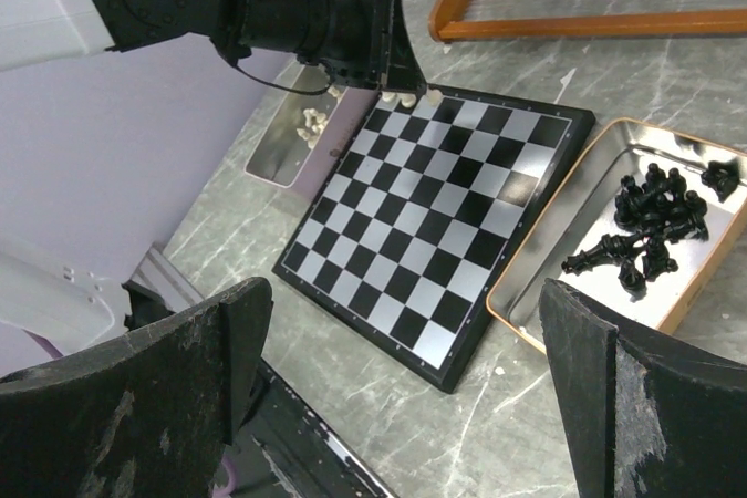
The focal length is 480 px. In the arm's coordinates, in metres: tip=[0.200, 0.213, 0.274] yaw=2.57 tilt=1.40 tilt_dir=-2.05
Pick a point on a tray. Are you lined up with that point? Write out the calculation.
Tray: pixel (633, 144)
Spot straight below the gripper: (596, 408)
Error right in the image ≈ 0.070 m
Error up in the image ≈ 0.208 m
Image right, in the arm's axes = (cos(yaw), sin(yaw)) = (cos(2.57), sin(2.57)) = (-0.841, 0.541)
Image up, in the arm's axes = (-sin(yaw), cos(yaw)) = (-0.541, -0.841)
Move = error right × image right + error up × image up = 0.070 × (-0.841, 0.541) + 0.208 × (-0.541, -0.841) = (-0.171, -0.137) m
New position = tip + move = (0.200, 0.213) + (-0.171, -0.137) = (0.029, 0.076) m
Length of the move = √((-0.171)² + (-0.137)²) = 0.219 m
Lined up (within 0.02 m)? 0.219 ≥ 0.02, so no
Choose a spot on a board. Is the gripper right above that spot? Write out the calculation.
Board: pixel (450, 168)
Spot straight below the gripper: (596, 408)
Error right in the image ≈ -0.101 m
Error up in the image ≈ 0.238 m
Image right, in the arm's axes = (cos(yaw), sin(yaw)) = (cos(2.57), sin(2.57)) = (-0.841, 0.541)
Image up, in the arm's axes = (-sin(yaw), cos(yaw)) = (-0.541, -0.841)
Move = error right × image right + error up × image up = -0.101 × (-0.841, 0.541) + 0.238 × (-0.541, -0.841) = (-0.044, -0.255) m
New position = tip + move = (0.200, 0.213) + (-0.044, -0.255) = (0.156, -0.042) m
Length of the move = √((-0.044)² + (-0.255)²) = 0.259 m
Lined up (within 0.02 m)? 0.259 ≥ 0.02, so no
